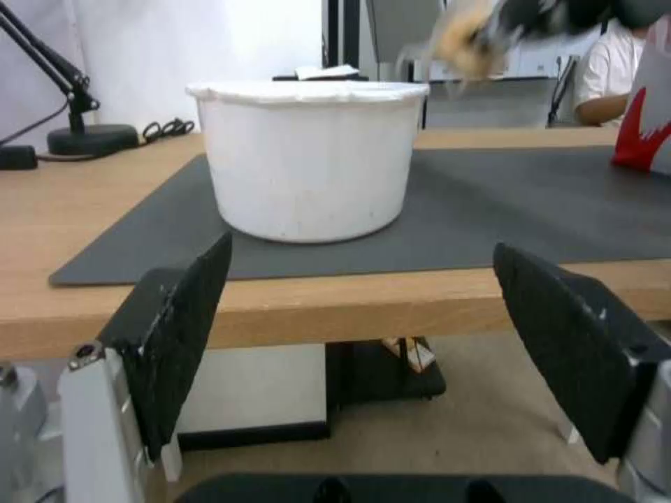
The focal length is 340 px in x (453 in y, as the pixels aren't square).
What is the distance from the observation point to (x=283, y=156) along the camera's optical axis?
0.846 feet

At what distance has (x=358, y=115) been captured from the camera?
254mm

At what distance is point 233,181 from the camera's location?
11.19 inches

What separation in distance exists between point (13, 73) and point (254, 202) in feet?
2.679

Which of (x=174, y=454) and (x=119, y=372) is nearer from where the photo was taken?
(x=119, y=372)

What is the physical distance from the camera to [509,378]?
1.390m

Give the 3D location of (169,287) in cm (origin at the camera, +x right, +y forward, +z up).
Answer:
(-4.6, 9.4, -0.7)

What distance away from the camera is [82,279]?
0.252m

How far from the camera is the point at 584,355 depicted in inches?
3.23

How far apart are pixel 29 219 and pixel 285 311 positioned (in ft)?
1.043

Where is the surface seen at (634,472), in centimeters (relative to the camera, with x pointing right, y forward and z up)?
(6.4, 7.2, -3.6)

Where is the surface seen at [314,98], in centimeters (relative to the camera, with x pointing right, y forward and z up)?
(-1.4, 23.6, 8.1)

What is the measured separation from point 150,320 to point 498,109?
3.477m

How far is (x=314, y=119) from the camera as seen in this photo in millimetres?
246

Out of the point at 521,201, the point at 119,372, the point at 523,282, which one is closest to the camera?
the point at 119,372

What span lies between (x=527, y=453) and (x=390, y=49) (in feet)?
5.480

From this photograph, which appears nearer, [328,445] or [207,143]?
[207,143]

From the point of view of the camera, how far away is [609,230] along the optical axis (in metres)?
0.322

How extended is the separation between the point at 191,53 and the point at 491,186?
699 mm

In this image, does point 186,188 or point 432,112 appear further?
point 432,112

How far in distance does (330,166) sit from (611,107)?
2144mm

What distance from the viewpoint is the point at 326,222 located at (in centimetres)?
28.6

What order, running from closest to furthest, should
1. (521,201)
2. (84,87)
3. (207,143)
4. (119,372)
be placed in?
(119,372)
(207,143)
(521,201)
(84,87)
